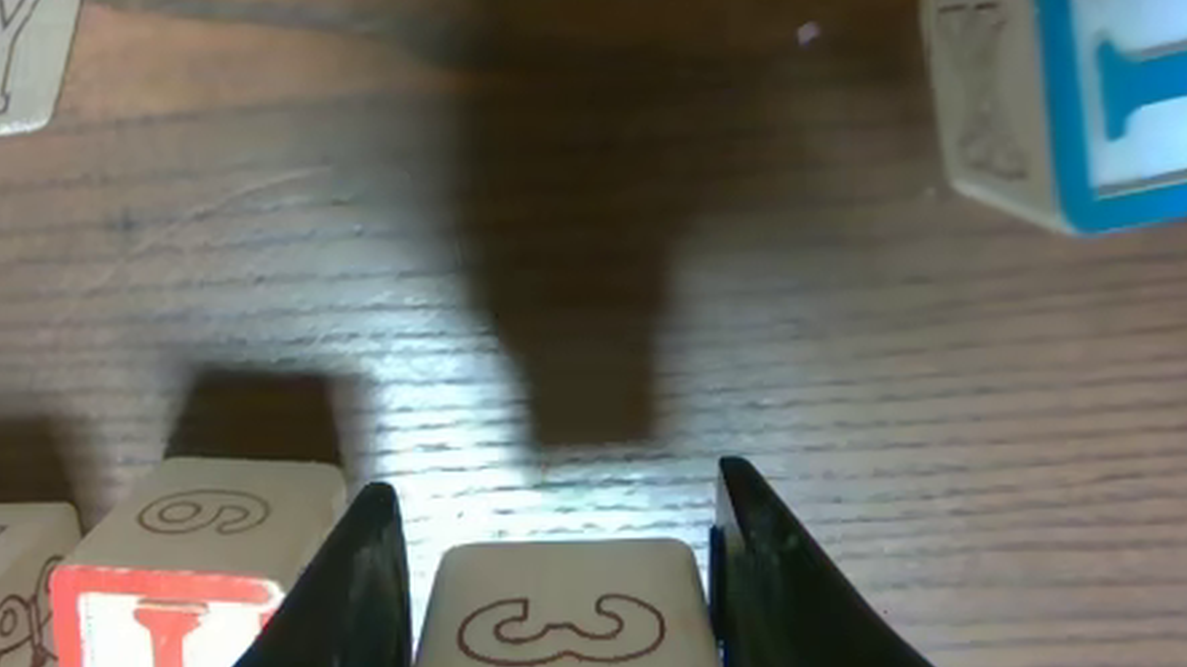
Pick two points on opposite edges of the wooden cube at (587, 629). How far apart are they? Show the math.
True size: about 2.8 cm
Endpoints: (424, 629), (708, 629)
Apparent size = 708 - 424 = 284 px
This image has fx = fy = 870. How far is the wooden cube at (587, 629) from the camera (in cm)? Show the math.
Depth = focal length * true size / apparent size = 870 * 2.8 / 284 = 8.6 cm
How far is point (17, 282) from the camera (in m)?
0.132
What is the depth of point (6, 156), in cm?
12.8
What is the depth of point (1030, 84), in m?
0.091
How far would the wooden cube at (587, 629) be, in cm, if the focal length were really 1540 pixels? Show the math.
Depth = focal length * true size / apparent size = 1540 * 2.8 / 284 = 15.2 cm
